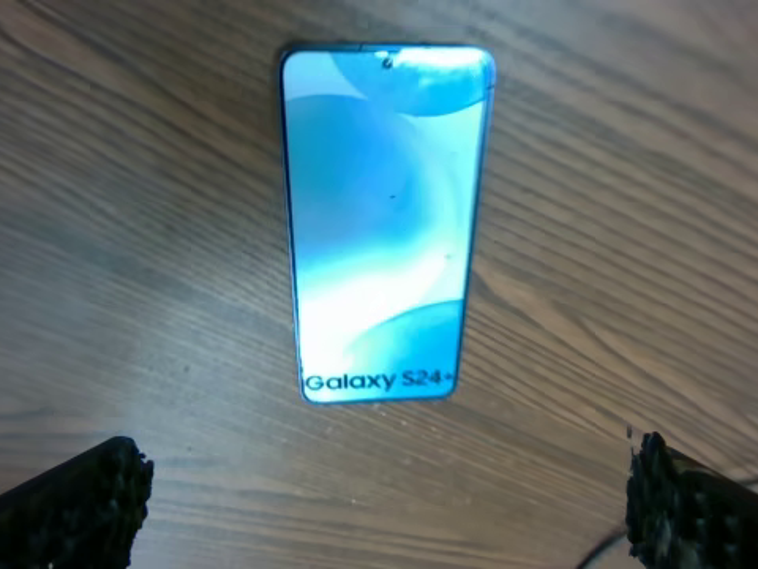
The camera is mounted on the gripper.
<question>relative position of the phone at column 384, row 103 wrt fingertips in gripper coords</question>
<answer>Left by 0.3 centimeters / up by 5.0 centimeters / forward by 12.3 centimeters.</answer>
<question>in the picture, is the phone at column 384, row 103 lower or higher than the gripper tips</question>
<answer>Higher.</answer>
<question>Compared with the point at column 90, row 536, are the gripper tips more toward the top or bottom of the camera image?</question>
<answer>Top.</answer>
